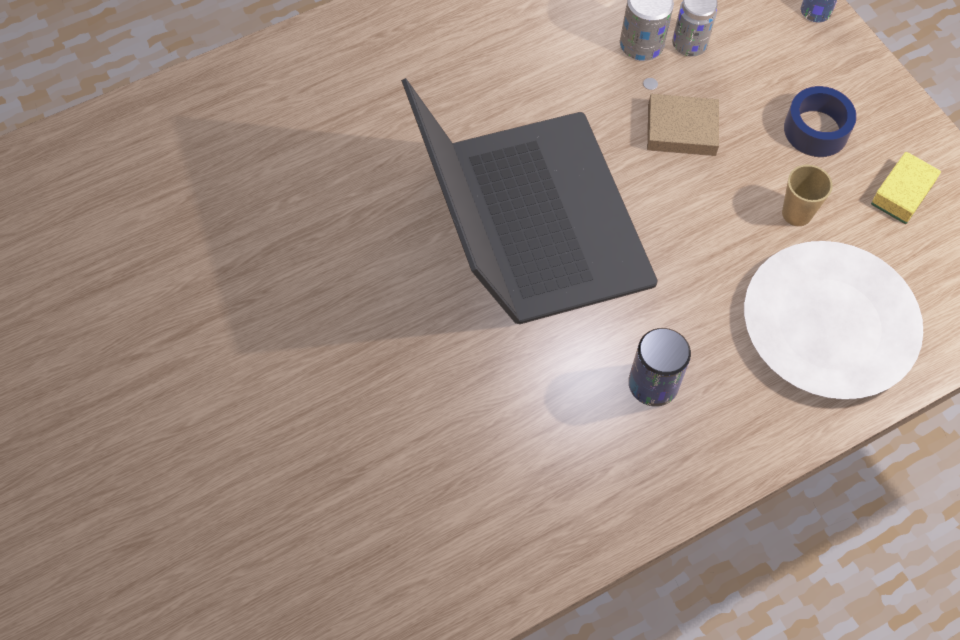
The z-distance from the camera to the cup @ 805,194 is 7.1 ft.
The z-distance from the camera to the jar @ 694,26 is 7.3 ft.
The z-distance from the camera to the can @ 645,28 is 7.3 ft.
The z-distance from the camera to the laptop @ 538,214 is 7.0 ft.
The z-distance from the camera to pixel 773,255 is 6.9 ft.
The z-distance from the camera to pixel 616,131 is 7.3 ft.
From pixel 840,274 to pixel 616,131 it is 1.4 ft.
